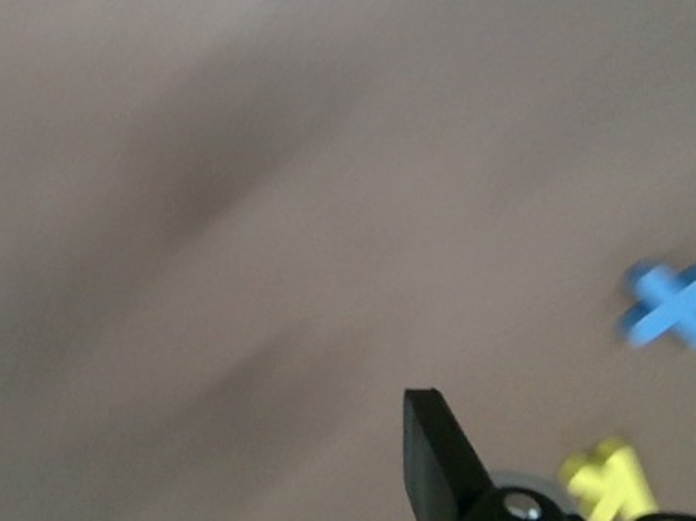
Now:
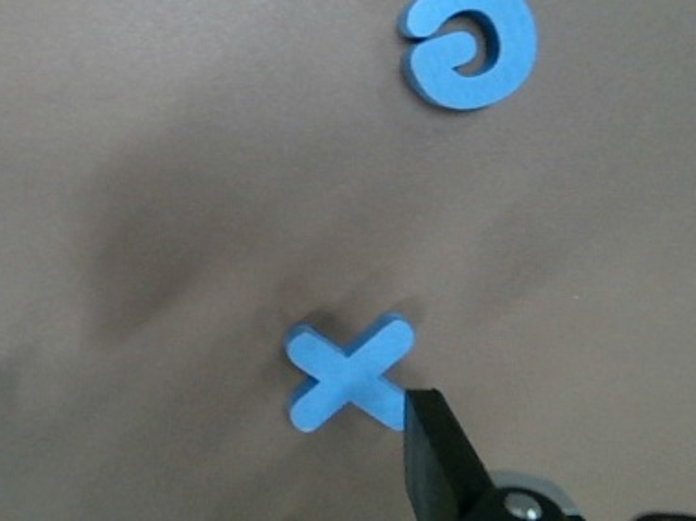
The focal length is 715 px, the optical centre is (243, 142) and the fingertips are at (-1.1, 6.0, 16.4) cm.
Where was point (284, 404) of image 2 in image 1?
[617, 326]
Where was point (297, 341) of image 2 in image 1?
[634, 280]
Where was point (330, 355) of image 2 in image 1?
[661, 291]
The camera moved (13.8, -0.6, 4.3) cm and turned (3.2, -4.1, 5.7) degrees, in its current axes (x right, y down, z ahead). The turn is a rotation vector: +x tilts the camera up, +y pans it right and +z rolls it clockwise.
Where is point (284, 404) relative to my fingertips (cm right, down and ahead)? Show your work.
Same point in image 1: (617, 326)
Lens distortion: small
With the camera's turn undone = (617, 326) rotated by (-3.2, 4.1, -5.7) degrees = (711, 335)
Disparity in x = 711 - 284 = 427 px
Pixels from centre = 711 - 243 = 468 px
Depth = (focal length * move right - pixels from centre * move ahead) / disparity = (715 * 13.8 - 468 * 4.3) / 427 = (9867 - 2012.4) / 427 = 7854.6 / 427 = 18.4 cm
Right of the camera = (x - centre x) * depth / focal length = (284 - 243) * 18.4 / 715 = 1.1 cm
Down from the camera = (y - centre y) * depth / focal length = (404 - 142) * 18.4 / 715 = 6.7 cm
Offset = (right, down, depth) - fingertips = (1.1, 6.7, 18.4) - (-1.1, 6.0, 16.4) = (2.2, 0.7, 2.0) cm
Between the fingers? no
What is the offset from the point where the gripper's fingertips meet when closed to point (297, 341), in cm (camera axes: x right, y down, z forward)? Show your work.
Same point in image 1: (634, 280)
Lens distortion: small
With the camera's turn undone = (634, 280) rotated by (-3.2, 4.1, -5.7) degrees = (723, 284)
Disparity in x = 723 - 297 = 426 px
Pixels from centre = 723 - 243 = 480 px
Depth = (focal length * move right - pixels from centre * move ahead) / disparity = (715 * 13.8 - 480 * 4.3) / 426 = (9867 - 2064) / 426 = 7803 / 426 = 18.3 cm
Right of the camera = (x - centre x) * depth / focal length = (297 - 243) * 18.3 / 715 = 1.4 cm
Down from the camera = (y - centre y) * depth / focal length = (341 - 142) * 18.3 / 715 = 5.1 cm
Offset = (right, down, depth) - fingertips = (1.4, 5.1, 18.3) - (-1.1, 6.0, 16.4) = (2.5, -0.9, 1.9) cm
Between the fingers? no
